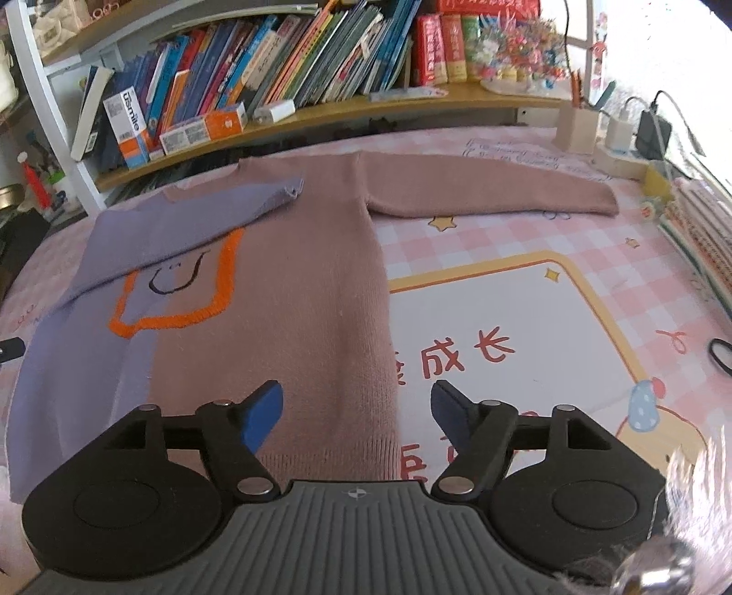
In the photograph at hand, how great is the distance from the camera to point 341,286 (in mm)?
251

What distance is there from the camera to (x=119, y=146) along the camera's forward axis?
0.432m

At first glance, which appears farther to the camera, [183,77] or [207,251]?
[183,77]

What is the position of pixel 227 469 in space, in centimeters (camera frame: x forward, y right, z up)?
(6.1, -2.6, -3.3)

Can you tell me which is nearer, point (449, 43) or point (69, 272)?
point (69, 272)

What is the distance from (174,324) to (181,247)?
0.101 m

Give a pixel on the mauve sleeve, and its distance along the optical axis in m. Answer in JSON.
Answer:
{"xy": [493, 194], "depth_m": 0.312}

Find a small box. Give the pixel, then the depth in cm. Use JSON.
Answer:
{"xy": [612, 136], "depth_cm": 31.6}

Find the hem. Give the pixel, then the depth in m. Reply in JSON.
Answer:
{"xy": [361, 453], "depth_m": 0.168}

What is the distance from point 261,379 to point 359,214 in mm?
176

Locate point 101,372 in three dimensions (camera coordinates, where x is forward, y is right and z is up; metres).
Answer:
(0.223, -0.211, -0.055)

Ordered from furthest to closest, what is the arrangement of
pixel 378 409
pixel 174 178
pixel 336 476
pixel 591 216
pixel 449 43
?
pixel 174 178 > pixel 449 43 > pixel 591 216 > pixel 378 409 > pixel 336 476

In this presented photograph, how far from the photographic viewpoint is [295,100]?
1.593 ft

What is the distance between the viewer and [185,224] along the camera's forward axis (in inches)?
13.54

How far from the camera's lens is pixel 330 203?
329mm

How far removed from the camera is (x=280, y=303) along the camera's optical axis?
0.249 metres

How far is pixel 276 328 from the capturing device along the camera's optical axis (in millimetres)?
233

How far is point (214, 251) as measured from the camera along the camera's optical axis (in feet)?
0.990

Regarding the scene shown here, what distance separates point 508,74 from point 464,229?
41.1cm

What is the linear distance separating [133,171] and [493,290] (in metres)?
0.583
